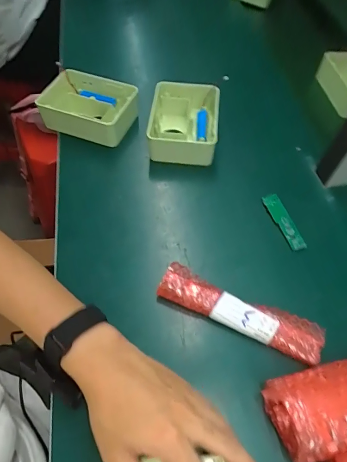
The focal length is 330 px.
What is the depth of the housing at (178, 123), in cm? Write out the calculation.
Opposite edges: (182, 82), (182, 164)
Actual size: about 13.5 cm
Apparent size = 164 - 82 = 82 px
Depth = focal length * actual size / apparent size = 330 * 13.5 / 82 = 54.3 cm
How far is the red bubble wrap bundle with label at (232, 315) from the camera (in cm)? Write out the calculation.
Opposite edges: (162, 276), (321, 349)
Actual size: about 20.7 cm
Apparent size = sqrt((321 - 162)^2 + (349 - 276)^2) = 175 px
Depth = focal length * actual size / apparent size = 330 * 20.7 / 175 = 39.0 cm
